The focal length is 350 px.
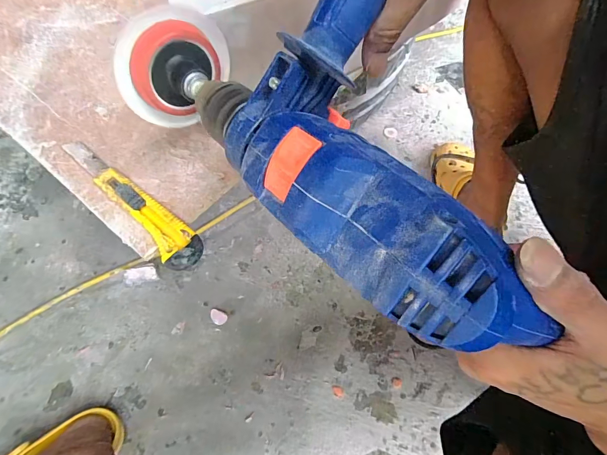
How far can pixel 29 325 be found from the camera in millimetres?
568

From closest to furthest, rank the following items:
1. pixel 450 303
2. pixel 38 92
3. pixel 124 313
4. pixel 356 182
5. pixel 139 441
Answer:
pixel 450 303 < pixel 356 182 < pixel 38 92 < pixel 139 441 < pixel 124 313

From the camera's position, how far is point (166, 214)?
0.35 m

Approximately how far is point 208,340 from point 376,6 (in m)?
0.53

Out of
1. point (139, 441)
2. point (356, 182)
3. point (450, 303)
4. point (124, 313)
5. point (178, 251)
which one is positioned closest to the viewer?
point (450, 303)

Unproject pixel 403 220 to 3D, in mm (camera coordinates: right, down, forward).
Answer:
(43, -3, 152)

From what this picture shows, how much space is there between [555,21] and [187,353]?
63.0 centimetres

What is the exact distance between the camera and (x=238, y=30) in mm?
307

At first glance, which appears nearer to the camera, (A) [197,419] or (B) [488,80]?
(B) [488,80]

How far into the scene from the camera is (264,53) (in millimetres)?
342

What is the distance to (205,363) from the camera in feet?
1.84

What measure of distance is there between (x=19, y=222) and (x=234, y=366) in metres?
0.47

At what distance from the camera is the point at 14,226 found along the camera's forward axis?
0.64m

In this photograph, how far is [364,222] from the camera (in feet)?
0.53

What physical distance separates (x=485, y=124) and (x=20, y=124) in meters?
0.57

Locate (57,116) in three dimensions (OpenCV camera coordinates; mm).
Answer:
(-282, -127, 404)

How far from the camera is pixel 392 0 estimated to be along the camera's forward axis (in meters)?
0.19

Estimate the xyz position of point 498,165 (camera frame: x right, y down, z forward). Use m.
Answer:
(0.278, -0.089, 0.502)

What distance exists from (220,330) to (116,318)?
0.17 metres

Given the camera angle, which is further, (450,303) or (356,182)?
(356,182)

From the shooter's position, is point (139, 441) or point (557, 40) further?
point (139, 441)

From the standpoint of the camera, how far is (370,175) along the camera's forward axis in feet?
0.53

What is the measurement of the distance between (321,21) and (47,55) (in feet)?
1.42
